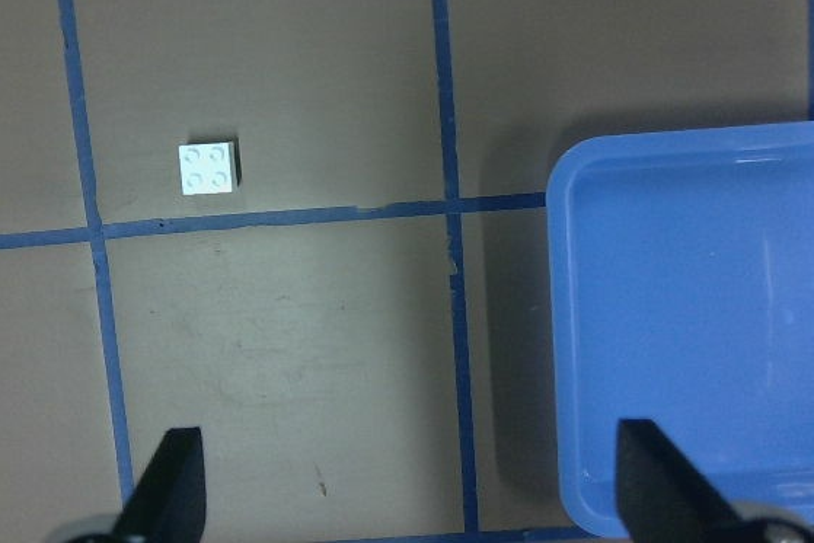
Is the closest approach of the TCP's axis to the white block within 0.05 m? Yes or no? No.
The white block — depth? Approx. 0.433 m.
